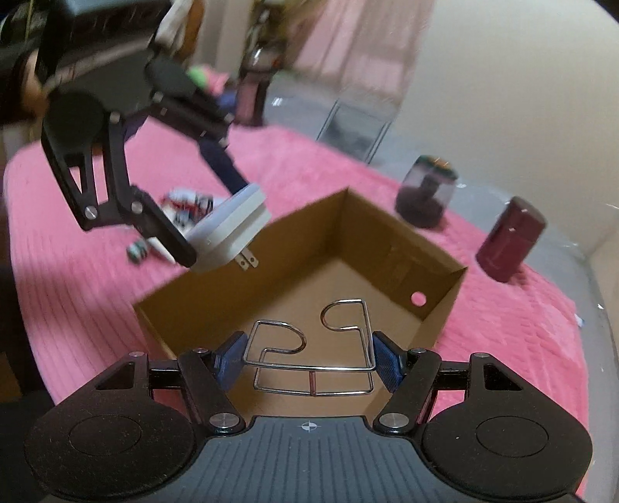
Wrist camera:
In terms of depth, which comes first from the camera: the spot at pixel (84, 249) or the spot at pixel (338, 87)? The spot at pixel (84, 249)
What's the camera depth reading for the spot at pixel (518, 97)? 0.860 m
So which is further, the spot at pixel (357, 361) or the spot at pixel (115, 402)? The spot at pixel (357, 361)
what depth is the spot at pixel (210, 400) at 0.063 m
